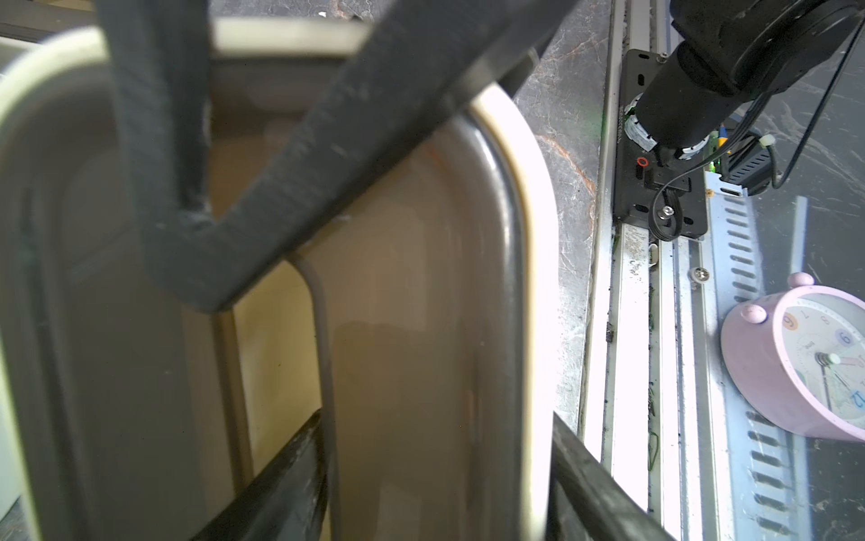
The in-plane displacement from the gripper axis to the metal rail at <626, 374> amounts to 5.4 inches to the right and 3.0 inches down.
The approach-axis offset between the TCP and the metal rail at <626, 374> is 3.7 inches.
